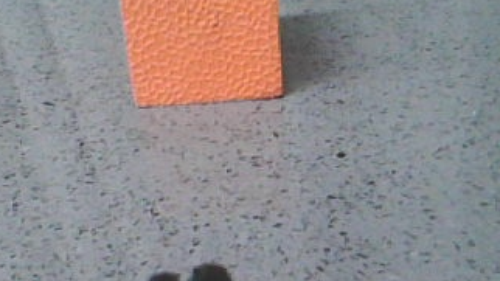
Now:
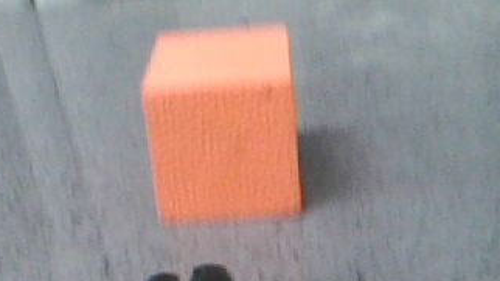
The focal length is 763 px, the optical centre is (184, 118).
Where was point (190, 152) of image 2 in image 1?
[166, 30]
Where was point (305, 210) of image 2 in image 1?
[286, 91]
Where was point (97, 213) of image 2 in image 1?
[71, 98]
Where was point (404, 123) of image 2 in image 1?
[390, 6]
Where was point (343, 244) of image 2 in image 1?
[325, 122]
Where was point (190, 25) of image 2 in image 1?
out of view
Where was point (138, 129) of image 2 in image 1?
[115, 17]
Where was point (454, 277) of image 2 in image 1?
[437, 149]
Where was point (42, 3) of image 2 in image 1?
out of view
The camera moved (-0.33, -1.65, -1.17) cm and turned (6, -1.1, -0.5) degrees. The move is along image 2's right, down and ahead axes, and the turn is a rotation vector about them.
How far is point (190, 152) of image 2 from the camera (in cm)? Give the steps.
Same point in image 1: (166, 30)
Lens distortion: small
With the camera's turn undone = (166, 30) rotated by (-6, 1.1, 0.5) degrees = (181, 110)
Parallax in y = 110 − 152 = -42 px
Pixels from centre = 110 − 118 = -8 px
Depth = (focal length × move down − pixels from centre × move ahead) / parallax = (763 × (-1.65) − (-8) × (-1.17)) / (-42) = (-1258.95 − 9.36) / (-42) = -1268.31 / (-42) = 30.2 cm
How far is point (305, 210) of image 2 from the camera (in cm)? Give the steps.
Same point in image 1: (286, 91)
Lens distortion: small
With the camera's turn undone = (286, 91) rotated by (-6, 1.1, 0.5) degrees = (301, 172)
Parallax in y = 172 − 210 = -38 px
Pixels from centre = 172 − 118 = 54 px
Depth = (focal length × move down − pixels from centre × move ahead) / parallax = (763 × (-1.65) − 54 × (-1.17)) / (-38) = (-1258.95 − (-63.18)) / (-38) = -1195.77 / (-38) = 31.5 cm
